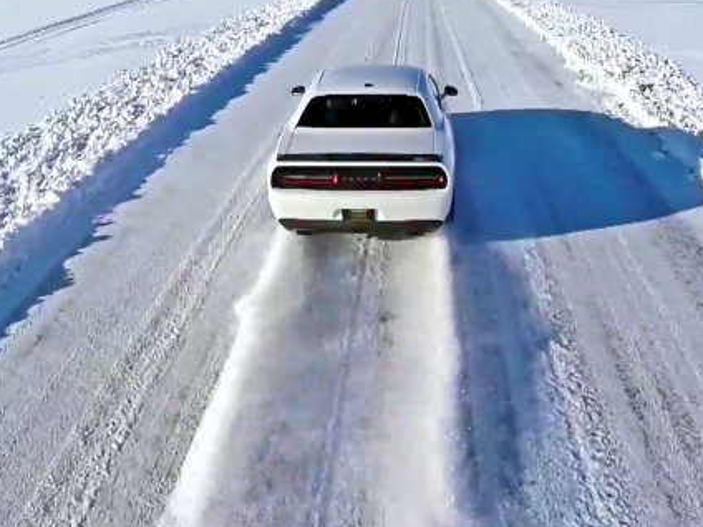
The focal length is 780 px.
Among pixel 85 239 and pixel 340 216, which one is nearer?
pixel 340 216

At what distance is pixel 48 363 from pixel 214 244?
2.13 m

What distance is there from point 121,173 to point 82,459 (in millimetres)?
5742

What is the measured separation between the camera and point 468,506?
4041 millimetres

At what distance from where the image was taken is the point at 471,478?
423 centimetres

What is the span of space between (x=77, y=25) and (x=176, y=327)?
24.1 meters

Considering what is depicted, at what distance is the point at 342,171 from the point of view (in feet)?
20.9

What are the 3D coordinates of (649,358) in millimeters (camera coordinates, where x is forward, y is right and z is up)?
(5268, 2079, -665)

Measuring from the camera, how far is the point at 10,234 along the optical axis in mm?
7671

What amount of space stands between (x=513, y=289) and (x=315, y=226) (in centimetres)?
174

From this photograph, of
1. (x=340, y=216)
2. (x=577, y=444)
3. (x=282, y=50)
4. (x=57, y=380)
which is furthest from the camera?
(x=282, y=50)

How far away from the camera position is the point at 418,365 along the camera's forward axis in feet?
17.3

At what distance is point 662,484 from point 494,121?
25.4ft

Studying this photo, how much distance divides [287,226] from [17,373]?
2358 millimetres

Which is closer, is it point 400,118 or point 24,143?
point 400,118

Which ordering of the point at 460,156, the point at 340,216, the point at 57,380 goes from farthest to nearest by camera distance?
the point at 460,156 → the point at 340,216 → the point at 57,380

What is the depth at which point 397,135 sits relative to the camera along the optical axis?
6.77 meters

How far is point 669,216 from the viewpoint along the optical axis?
25.0 feet

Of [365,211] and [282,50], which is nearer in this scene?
[365,211]

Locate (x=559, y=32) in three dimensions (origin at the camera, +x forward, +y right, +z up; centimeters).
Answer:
(1997, 545, 604)

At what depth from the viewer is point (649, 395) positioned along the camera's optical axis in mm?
4884

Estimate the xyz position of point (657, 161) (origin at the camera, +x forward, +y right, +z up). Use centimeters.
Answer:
(931, 377, 126)

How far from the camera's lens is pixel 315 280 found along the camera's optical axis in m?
6.55
